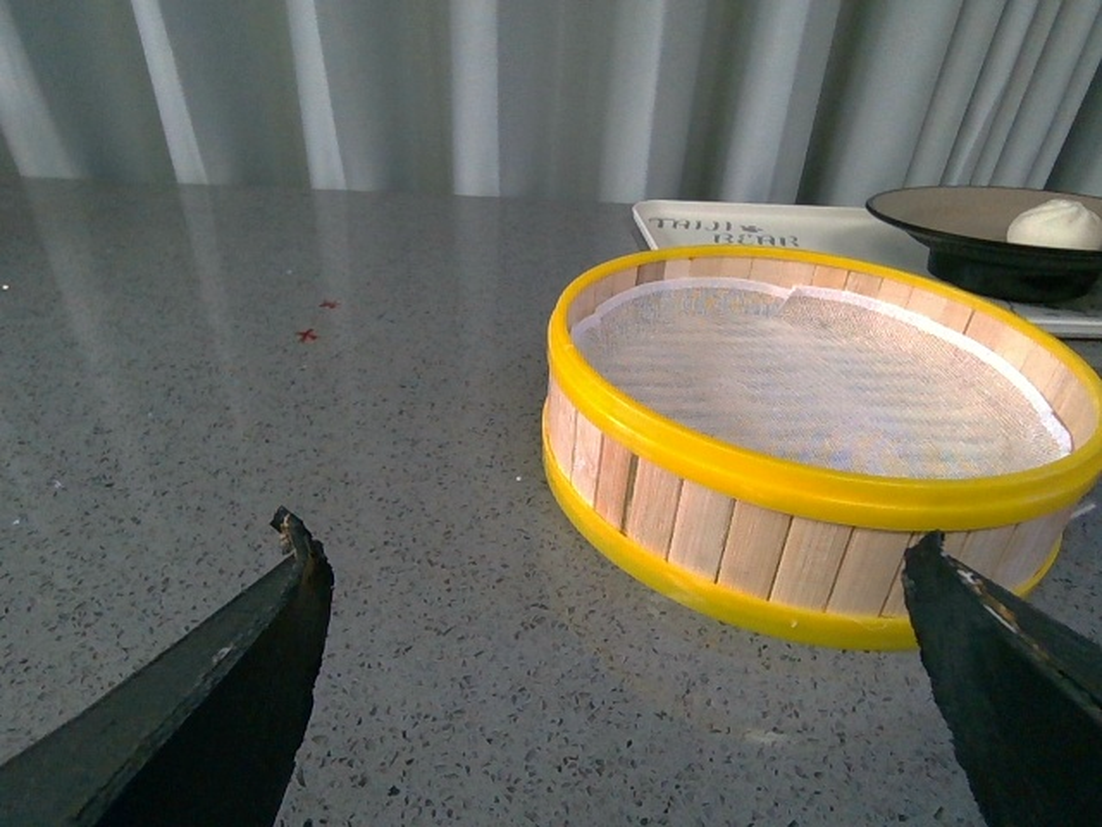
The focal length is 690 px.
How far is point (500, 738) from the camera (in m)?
0.198
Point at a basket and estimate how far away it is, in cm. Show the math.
Location: (782, 547)
Endpoints: (549, 381), (1070, 511)
Apparent size = √((1070 - 549)² + (511 - 381)²) = 537 px
Actual size ≈ 18.2 cm
Distance from the camera = focal length · actual size / apparent size = 690 · 18.2 / 537 = 23.4 cm
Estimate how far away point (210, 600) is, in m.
0.237
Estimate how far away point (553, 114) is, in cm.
69.0
